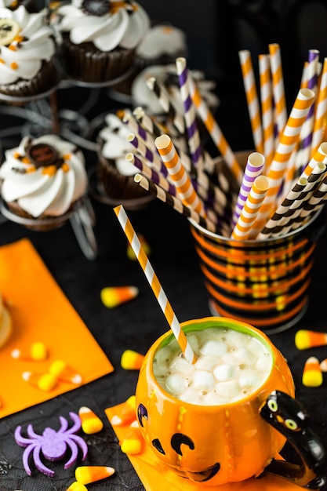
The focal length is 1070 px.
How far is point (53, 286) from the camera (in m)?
0.948
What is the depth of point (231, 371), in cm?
74.2
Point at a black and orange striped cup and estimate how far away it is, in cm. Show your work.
Location: (259, 275)
Endpoints: (204, 275), (310, 275)
Apparent span = 310 - 204 = 106 px
True span ≈ 8.6 cm
Distance from the camera = focal length · true span / apparent span = 1070 · 8.6 / 106 = 86.8 cm
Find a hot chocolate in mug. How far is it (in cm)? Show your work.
Location: (225, 408)
Endpoints: (148, 351), (325, 478)
Apparent span = √((325 - 148)² + (478 - 351)²) = 218 px
True span ≈ 14.9 cm
Distance from the camera = focal length · true span / apparent span = 1070 · 14.9 / 218 = 73.1 cm
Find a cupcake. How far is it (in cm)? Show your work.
Location: (118, 164)
Endpoints: (108, 114), (126, 207)
Apparent span = √((126 - 108)² + (207 - 114)²) = 95 px
True span ≈ 8.6 cm
Distance from the camera = focal length · true span / apparent span = 1070 · 8.6 / 95 = 96.9 cm
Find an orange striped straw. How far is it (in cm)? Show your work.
Location: (154, 283)
Endpoints: (117, 206), (192, 363)
Apparent span = √((192 - 117)² + (363 - 206)²) = 174 px
True span ≈ 12.1 cm
Distance from the camera = focal length · true span / apparent span = 1070 · 12.1 / 174 = 74.4 cm
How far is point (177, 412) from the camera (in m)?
0.719
